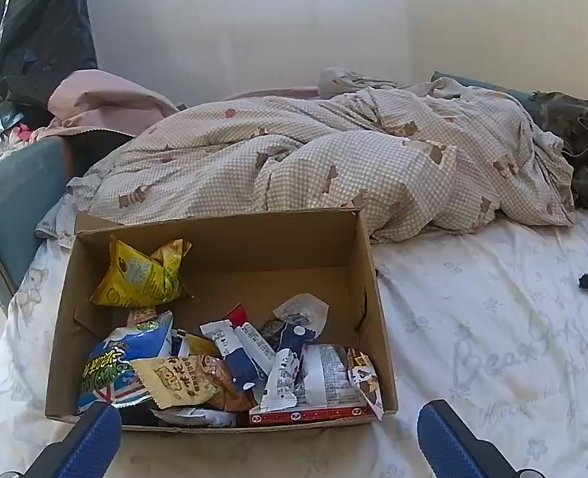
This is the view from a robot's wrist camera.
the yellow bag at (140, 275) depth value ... 30 centimeters.
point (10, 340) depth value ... 40 centimeters.
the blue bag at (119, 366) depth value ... 25 centimeters.
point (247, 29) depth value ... 149 centimeters.
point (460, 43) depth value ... 130 centimeters.
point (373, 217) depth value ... 52 centimeters.
